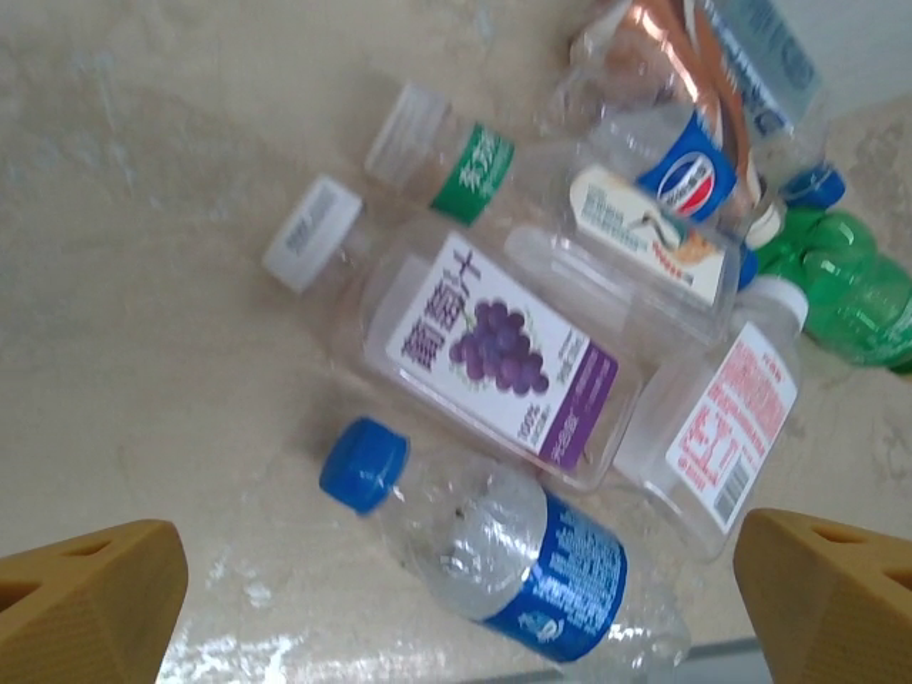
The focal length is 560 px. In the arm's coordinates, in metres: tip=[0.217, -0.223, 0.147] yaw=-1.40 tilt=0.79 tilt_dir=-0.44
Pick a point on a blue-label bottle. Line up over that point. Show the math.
Blue-label bottle: at (527, 547)
Spot straight below the gripper: (277, 481)
Offset right in the image ≈ 0.071 m
Offset up in the image ≈ -0.020 m
Image right, in the arm's axes = (cos(yaw), sin(yaw)) = (cos(-1.40), sin(-1.40)) = (0.170, -0.985)
Image up, in the arm's axes = (-sin(yaw), cos(yaw)) = (0.985, 0.170)
Move = offset right · image right + offset up · image up = 0.071 · (0.170, -0.985) + (-0.020) · (0.985, 0.170) = (-0.008, -0.073) m
New position = tip + move = (0.217, -0.223) + (-0.008, -0.073) = (0.209, -0.296) m
Length of the move = √((-0.008)² + (-0.073)²) = 0.073 m
Lined up before the move (within 0.02 m)? 0.073 ≥ 0.02, so no
